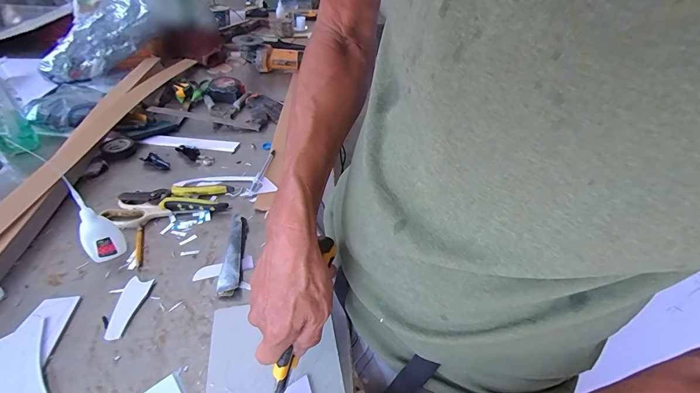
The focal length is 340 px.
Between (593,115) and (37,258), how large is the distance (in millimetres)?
635

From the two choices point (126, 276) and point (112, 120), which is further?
point (112, 120)

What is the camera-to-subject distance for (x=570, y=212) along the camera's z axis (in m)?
0.17

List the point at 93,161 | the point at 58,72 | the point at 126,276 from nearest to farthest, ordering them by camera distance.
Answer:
the point at 126,276
the point at 93,161
the point at 58,72

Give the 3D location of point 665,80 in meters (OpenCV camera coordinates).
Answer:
(0.115, -0.042, 0.124)

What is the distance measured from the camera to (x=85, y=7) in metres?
1.09

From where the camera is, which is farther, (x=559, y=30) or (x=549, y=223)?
(x=549, y=223)

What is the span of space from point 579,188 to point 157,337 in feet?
1.42

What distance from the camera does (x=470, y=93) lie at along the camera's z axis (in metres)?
0.18

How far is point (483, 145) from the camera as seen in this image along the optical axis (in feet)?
0.59

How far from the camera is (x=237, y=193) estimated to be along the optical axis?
59.2cm

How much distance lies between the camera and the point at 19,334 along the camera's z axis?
381mm

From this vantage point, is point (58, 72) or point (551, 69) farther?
point (58, 72)

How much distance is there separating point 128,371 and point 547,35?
0.46 meters

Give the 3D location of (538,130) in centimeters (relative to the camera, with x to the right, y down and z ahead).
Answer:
(8.6, -3.1, 15.6)

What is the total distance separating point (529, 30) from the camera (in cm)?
14.2

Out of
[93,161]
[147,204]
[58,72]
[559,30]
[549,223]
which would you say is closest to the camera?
[559,30]

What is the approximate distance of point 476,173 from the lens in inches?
7.53

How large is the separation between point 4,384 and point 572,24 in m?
0.54

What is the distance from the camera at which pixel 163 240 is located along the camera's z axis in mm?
504

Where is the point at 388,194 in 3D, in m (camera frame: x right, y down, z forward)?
(0.030, -0.002, 0.259)

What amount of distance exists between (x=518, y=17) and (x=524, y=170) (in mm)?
70

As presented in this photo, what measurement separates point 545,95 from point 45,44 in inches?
61.42
